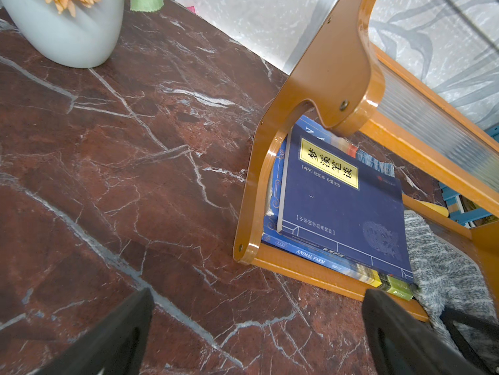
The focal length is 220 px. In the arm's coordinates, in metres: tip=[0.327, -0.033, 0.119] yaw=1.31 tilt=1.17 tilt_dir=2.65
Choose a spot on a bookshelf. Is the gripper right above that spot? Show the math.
Bookshelf: pixel (366, 96)
Going straight down, the gripper lands at: (192, 324)
Error right in the image ≈ 0.034 m
Error up in the image ≈ 0.085 m
Image right, in the arm's axes = (cos(yaw), sin(yaw)) = (cos(1.31), sin(1.31)) = (0.258, 0.966)
Image up, in the arm's axes = (-sin(yaw), cos(yaw)) = (-0.966, 0.258)
Move = error right * image right + error up * image up = 0.034 * (0.258, 0.966) + 0.085 * (-0.966, 0.258) = (-0.073, 0.055) m
Target = tip + move = (0.327, -0.033) + (-0.073, 0.055) = (0.254, 0.022) m
Length of the move = sqrt((-0.073)^2 + 0.055^2) = 0.091 m
Lined up (within 0.02 m)? 0.091 >= 0.02, so no
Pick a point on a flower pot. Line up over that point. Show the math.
Flower pot: pixel (77, 41)
Going straight down, the gripper lands at: (192, 324)
Error right in the image ≈ -0.153 m
Error up in the image ≈ 0.200 m
Image right, in the arm's axes = (cos(yaw), sin(yaw)) = (cos(1.31), sin(1.31)) = (0.258, 0.966)
Image up, in the arm's axes = (-sin(yaw), cos(yaw)) = (-0.966, 0.258)
Move = error right * image right + error up * image up = -0.153 * (0.258, 0.966) + 0.200 * (-0.966, 0.258) = (-0.233, -0.096) m
Target = tip + move = (0.327, -0.033) + (-0.233, -0.096) = (0.094, -0.129) m
Length of the move = sqrt((-0.233)^2 + (-0.096)^2) = 0.252 m
Lined up to begin with (within 0.02 m)? 0.252 >= 0.02, so no
